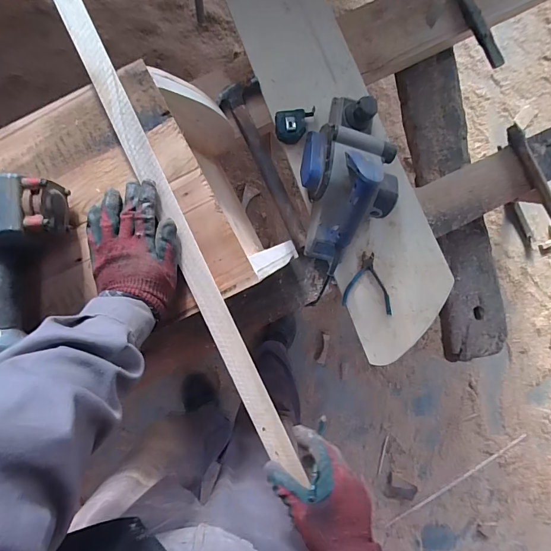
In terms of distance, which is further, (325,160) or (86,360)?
(325,160)

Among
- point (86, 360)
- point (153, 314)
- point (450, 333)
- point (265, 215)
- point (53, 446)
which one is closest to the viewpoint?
point (53, 446)

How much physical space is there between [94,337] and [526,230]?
1.568 meters

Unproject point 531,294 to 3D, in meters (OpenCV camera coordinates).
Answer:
(0.967, 0.073, 1.407)

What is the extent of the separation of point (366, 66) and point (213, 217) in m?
0.577

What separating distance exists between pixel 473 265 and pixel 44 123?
2.902 feet

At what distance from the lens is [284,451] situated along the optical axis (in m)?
0.494

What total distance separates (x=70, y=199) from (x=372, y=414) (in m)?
1.189

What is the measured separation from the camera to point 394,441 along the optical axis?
1.330 meters

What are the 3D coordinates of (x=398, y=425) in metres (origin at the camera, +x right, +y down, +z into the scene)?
(0.439, 0.537, 1.335)

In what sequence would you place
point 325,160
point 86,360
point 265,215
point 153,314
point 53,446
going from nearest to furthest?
point 53,446, point 86,360, point 153,314, point 325,160, point 265,215

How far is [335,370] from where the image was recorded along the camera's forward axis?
51.54 inches

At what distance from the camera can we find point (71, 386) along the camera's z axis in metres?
0.281

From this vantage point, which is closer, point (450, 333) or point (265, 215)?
point (450, 333)

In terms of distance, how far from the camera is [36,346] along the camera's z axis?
12.89 inches

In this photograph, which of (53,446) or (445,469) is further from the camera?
(445,469)

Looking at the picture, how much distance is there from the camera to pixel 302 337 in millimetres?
1277

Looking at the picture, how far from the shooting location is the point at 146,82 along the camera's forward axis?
1.691 ft

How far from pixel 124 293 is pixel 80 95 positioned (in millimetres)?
285

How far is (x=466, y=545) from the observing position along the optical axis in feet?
4.406

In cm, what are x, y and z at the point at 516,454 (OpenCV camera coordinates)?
(88.2, 65.6, 136.6)

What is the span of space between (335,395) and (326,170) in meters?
0.885

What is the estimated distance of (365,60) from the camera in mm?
826
